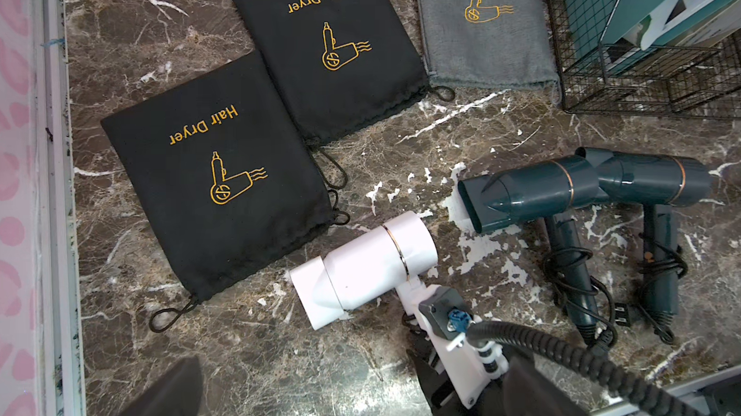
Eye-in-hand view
1. If the column index for the black pouch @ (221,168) were accidentally copied from the dark teal hair dryer, would it be too large or too small, with columns numbered left to right?
Too large
2. If I drag the dark teal hair dryer straight away from the black pouch, which way does it move in the image, right or left?
Right
